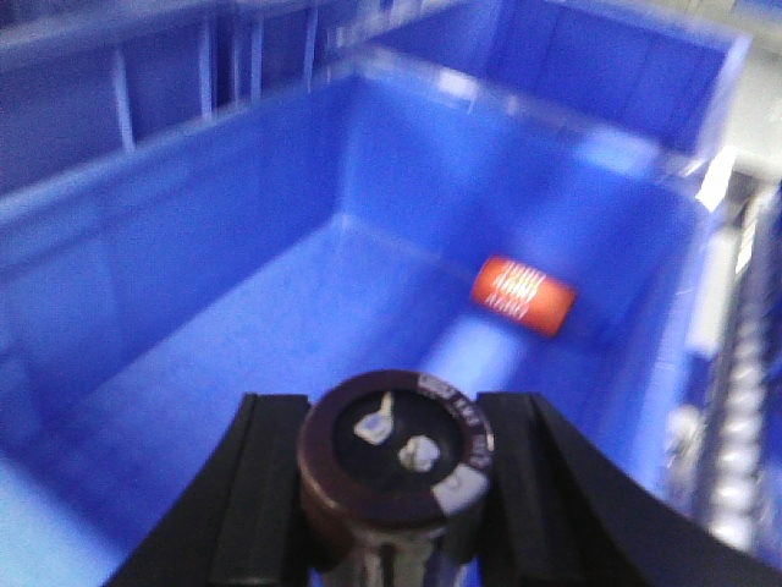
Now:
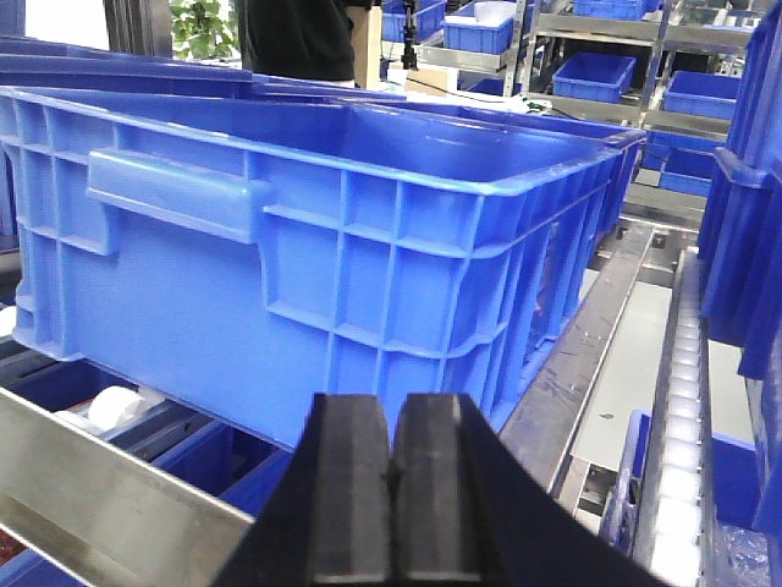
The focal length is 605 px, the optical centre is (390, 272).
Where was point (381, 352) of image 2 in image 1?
out of view
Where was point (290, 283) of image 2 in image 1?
out of view
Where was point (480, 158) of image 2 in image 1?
[547, 176]
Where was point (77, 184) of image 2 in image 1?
out of view
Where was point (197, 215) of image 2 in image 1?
out of view
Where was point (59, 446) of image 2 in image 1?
out of view
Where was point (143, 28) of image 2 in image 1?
out of view
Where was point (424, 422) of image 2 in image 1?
on the gripper
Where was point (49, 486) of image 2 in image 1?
out of view
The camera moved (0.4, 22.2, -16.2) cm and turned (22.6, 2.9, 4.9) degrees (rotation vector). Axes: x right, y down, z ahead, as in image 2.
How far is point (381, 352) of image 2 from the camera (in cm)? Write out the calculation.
In image 1: out of view, so can't triangulate
Estimated depth ≈ 27.4 cm
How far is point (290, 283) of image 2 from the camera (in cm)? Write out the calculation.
In image 1: out of view, so can't triangulate
Estimated depth ≈ 29.0 cm
